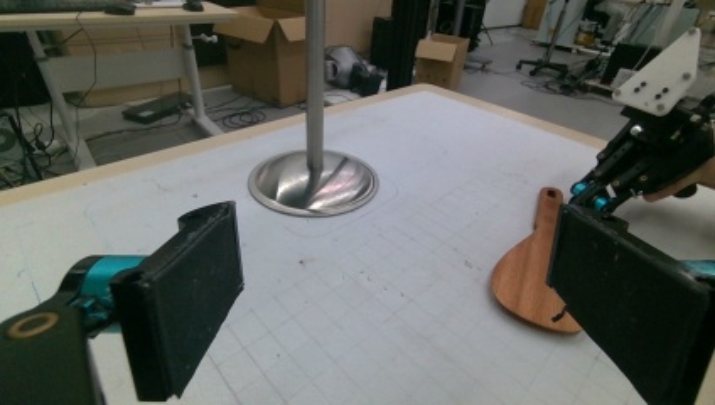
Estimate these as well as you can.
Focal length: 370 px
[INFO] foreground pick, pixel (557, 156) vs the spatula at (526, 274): The spatula at (526, 274)
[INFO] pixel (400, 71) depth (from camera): 164.4 centimetres
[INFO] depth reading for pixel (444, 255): 33.4 centimetres
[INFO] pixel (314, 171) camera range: 42.0 centimetres
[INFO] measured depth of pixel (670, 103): 30.7 centimetres
